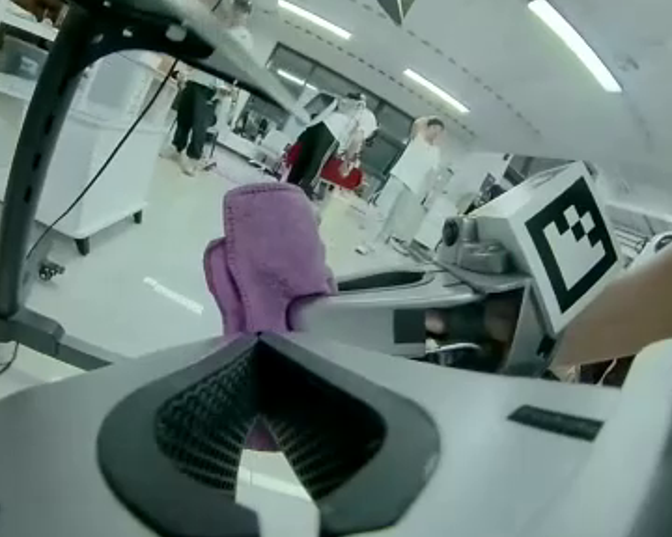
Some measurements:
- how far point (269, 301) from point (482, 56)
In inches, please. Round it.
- 171 inches
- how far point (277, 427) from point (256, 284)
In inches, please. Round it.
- 3 inches
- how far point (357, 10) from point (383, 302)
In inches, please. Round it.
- 177 inches
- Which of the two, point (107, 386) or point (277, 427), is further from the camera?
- Point (277, 427)
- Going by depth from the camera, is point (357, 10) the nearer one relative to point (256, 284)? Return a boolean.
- False
